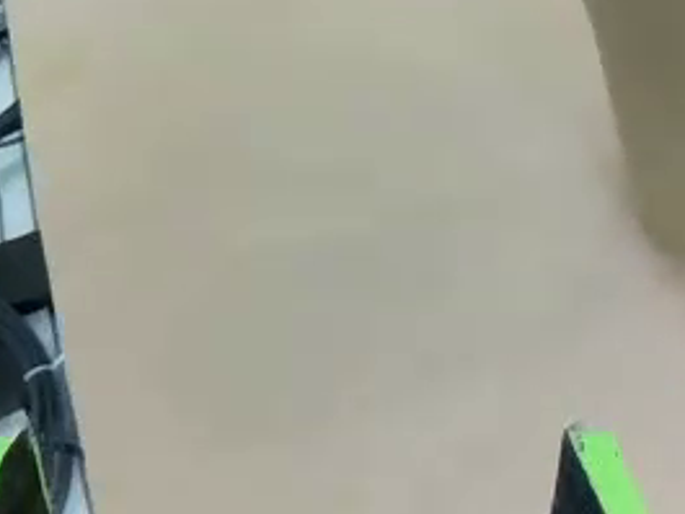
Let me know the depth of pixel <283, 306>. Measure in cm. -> approx. 38.2cm
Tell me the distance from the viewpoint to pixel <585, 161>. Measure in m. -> approx. 0.375m
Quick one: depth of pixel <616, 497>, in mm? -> approx. 116mm
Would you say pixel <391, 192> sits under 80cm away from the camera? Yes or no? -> yes
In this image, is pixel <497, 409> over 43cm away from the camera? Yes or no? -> no
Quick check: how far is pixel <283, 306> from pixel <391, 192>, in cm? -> approx. 6.7cm
